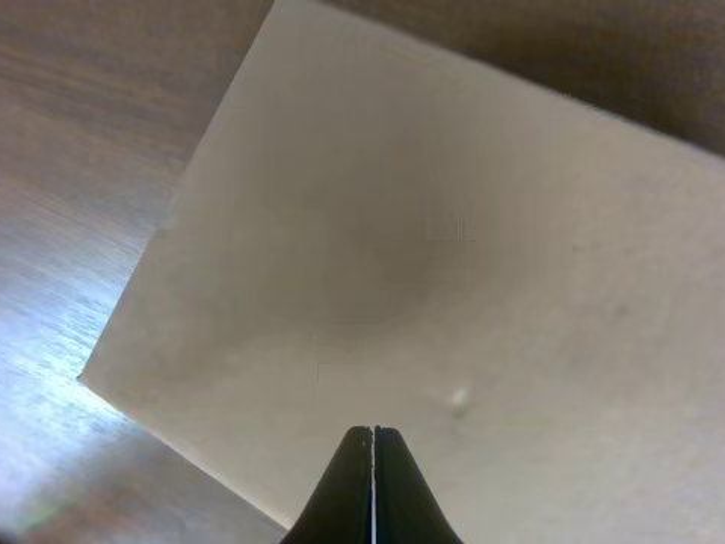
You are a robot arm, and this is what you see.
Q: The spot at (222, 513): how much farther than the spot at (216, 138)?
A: 13.8cm.
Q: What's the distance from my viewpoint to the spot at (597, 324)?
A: 12.3cm.
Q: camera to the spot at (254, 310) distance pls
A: 14.9cm.
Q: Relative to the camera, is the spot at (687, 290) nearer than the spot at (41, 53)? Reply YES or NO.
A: YES.
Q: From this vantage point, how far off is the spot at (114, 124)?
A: 29.9cm.
